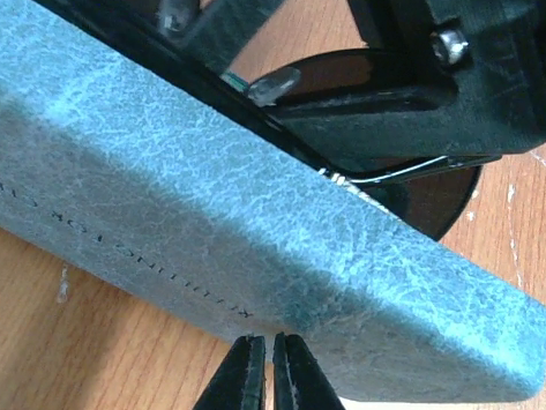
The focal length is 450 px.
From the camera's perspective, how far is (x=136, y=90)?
0.215ft

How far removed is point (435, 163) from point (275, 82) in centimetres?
3.9

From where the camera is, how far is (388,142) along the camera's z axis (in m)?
0.091

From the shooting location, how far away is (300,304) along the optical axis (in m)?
0.080

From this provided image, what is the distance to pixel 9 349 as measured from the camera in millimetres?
118

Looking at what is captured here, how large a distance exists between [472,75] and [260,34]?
0.125 meters

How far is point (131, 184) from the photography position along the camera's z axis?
0.212 ft

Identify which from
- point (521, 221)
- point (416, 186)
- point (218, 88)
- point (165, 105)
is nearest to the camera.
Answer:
point (165, 105)

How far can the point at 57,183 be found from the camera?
2.94 inches

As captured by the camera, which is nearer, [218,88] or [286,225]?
[286,225]

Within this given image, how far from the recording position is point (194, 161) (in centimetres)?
6.6

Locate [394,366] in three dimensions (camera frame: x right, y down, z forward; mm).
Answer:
(24, 32, 89)

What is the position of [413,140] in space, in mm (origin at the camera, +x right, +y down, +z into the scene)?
(28, -13, 89)

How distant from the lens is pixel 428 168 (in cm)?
9.9

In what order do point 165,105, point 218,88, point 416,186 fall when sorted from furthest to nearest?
point 416,186
point 218,88
point 165,105

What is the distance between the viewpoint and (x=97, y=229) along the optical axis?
87mm

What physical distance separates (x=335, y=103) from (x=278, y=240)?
0.135 ft

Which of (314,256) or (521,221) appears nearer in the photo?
(314,256)

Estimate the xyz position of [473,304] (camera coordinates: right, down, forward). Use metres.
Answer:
(0.034, 0.017, 0.076)

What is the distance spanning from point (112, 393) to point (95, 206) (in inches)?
2.82

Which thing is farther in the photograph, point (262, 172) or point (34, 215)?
point (34, 215)

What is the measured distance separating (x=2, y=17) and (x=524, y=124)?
0.286 feet
